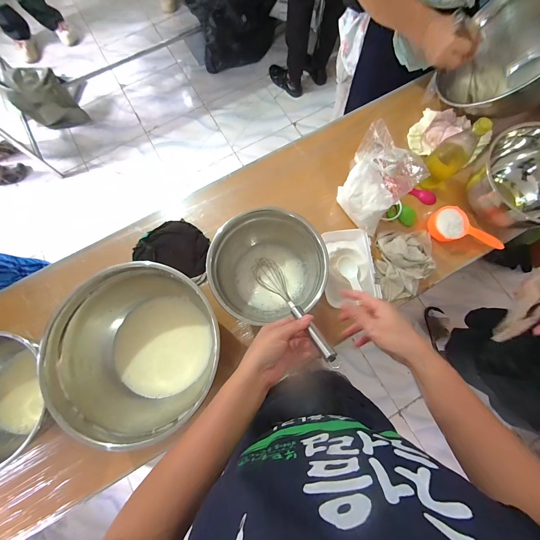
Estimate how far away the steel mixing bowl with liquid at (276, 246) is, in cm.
51.1
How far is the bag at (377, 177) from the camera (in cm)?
51.1
